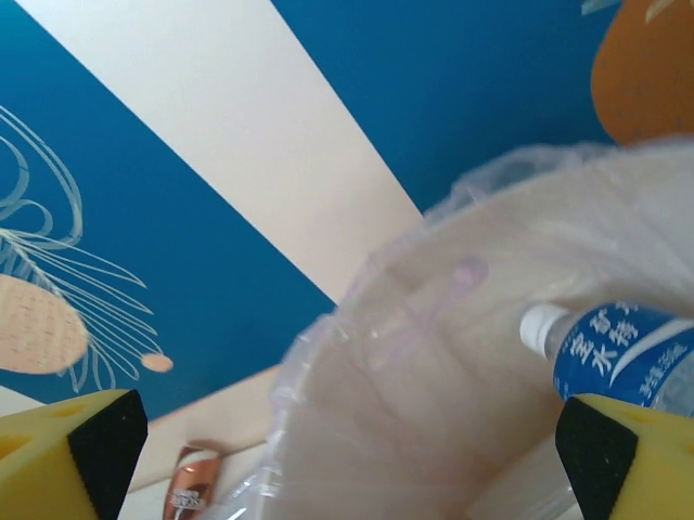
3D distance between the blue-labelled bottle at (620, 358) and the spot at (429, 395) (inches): 4.4
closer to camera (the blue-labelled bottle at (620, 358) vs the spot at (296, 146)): blue-labelled bottle at (620, 358)
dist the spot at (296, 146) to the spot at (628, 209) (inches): 8.4
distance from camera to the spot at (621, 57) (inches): 11.0
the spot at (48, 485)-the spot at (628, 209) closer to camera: spot at (48, 485)
